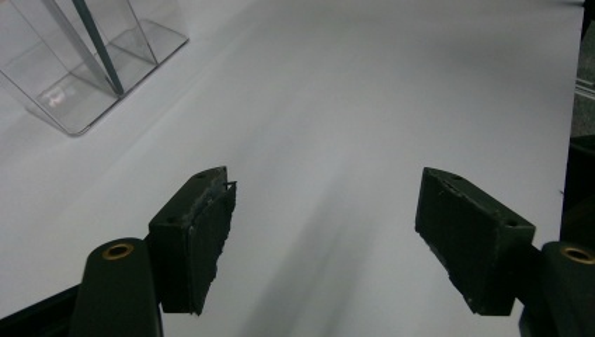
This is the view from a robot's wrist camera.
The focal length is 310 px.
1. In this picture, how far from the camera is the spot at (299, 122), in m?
0.227 m
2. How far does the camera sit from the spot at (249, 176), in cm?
20.5 cm
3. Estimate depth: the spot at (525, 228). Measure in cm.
6.6 cm
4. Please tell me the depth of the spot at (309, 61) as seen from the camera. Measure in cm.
26.0 cm
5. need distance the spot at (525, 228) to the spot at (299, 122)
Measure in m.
0.175 m
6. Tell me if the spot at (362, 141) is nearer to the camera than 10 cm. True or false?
False
